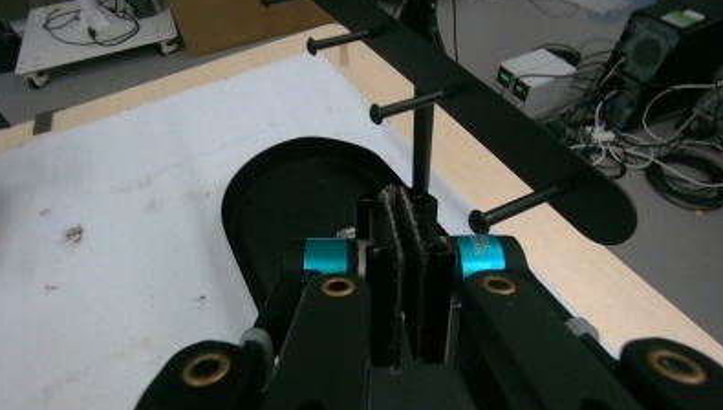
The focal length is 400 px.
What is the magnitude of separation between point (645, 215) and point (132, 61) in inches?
81.26

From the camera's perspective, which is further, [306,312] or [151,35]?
[151,35]

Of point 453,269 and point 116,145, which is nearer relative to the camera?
point 453,269

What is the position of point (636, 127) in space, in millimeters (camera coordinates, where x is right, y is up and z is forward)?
(923, 262, 1357)

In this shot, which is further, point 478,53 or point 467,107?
point 478,53

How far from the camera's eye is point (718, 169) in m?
1.217

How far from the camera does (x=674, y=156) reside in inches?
49.84

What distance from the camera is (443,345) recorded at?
8.4 cm

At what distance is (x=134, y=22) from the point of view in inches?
71.14

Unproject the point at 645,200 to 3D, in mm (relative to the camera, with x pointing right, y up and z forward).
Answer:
(841, 13, 1195)

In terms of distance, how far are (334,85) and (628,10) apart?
216.9 centimetres

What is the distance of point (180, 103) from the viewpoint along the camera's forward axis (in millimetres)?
492

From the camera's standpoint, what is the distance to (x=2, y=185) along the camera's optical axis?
1.355 feet

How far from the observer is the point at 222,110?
0.478 m

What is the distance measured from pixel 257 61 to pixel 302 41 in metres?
0.084

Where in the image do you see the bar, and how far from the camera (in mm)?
(502,127), 159 mm

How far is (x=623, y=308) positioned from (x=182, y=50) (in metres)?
1.962

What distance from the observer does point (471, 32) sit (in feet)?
6.324
